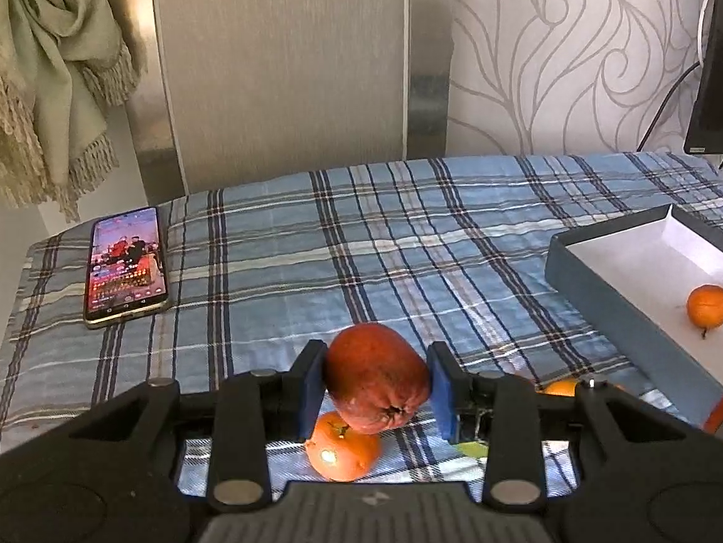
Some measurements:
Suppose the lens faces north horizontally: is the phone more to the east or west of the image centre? West.
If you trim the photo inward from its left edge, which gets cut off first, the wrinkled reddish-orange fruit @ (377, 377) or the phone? The phone.
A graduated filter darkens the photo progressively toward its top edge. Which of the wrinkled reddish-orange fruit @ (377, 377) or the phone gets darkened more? The phone.
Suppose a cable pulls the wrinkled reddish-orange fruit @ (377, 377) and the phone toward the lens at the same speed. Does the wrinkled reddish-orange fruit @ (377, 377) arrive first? Yes.
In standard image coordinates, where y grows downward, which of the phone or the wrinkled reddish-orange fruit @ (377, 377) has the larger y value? The wrinkled reddish-orange fruit.
